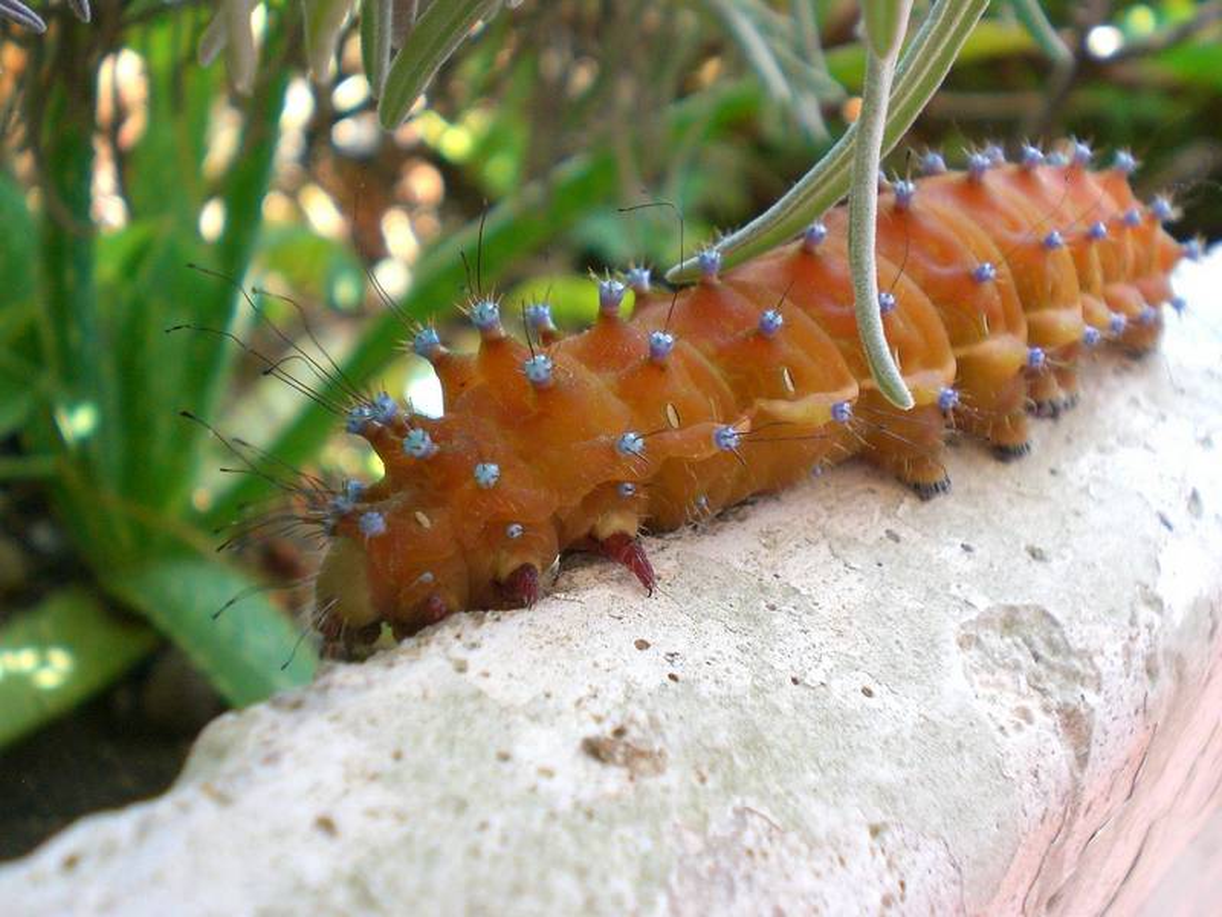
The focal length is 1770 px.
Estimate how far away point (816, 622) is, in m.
0.12
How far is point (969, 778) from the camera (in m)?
0.11
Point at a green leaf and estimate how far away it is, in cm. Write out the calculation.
Position in the image: (498, 255)
Endpoints: (210, 517), (746, 81)
Size in pixels = sqrt((746 - 210)**2 + (517 - 81)**2) = 691 px
True size ~ 7.5 cm
Depth = focal length * true size / size in pixels = 1770 * 7.5 / 691 = 19.2 cm
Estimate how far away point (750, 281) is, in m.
0.13
